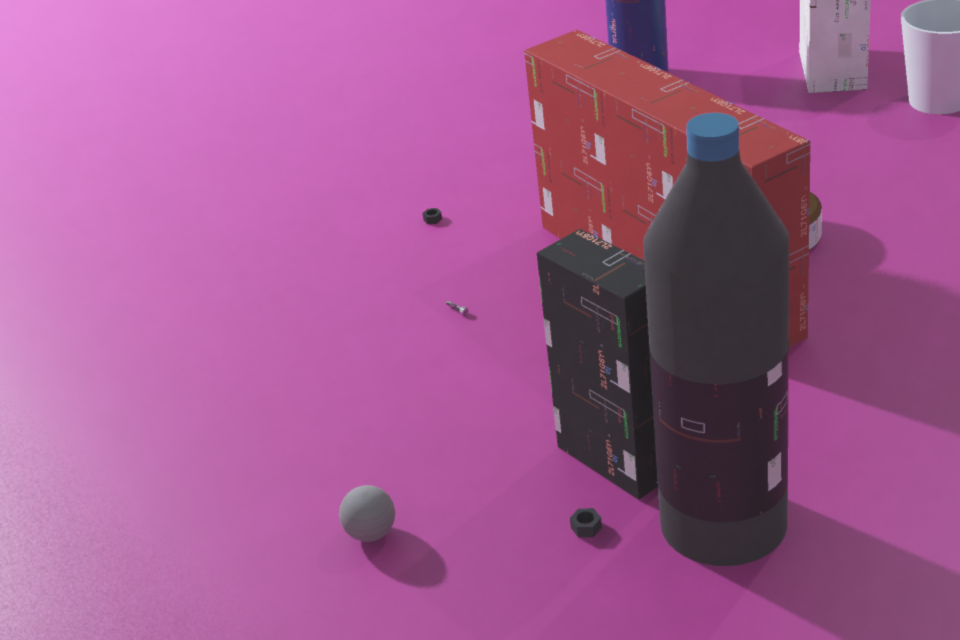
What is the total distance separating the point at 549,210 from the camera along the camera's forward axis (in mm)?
1359

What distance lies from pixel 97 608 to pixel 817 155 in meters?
0.803

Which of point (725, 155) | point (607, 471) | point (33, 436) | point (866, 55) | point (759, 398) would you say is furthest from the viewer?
point (866, 55)

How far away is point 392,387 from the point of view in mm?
1207

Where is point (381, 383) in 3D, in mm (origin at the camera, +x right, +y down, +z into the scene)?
(-81, 52, 1214)

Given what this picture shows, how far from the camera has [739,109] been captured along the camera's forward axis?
1147 mm

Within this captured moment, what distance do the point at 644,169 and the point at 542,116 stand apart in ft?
0.470

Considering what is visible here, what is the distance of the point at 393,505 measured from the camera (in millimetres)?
1052

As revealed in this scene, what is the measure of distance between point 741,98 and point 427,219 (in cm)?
37.9

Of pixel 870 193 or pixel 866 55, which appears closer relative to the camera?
pixel 870 193

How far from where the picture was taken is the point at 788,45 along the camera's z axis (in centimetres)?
164.2

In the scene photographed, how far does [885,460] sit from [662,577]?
197mm

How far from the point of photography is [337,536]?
3.504 ft

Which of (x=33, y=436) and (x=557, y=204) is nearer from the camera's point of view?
(x=33, y=436)

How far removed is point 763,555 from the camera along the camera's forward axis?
1.002 metres

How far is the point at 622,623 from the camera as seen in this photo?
968mm

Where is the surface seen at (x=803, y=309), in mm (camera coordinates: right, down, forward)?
(257, -8, 1178)
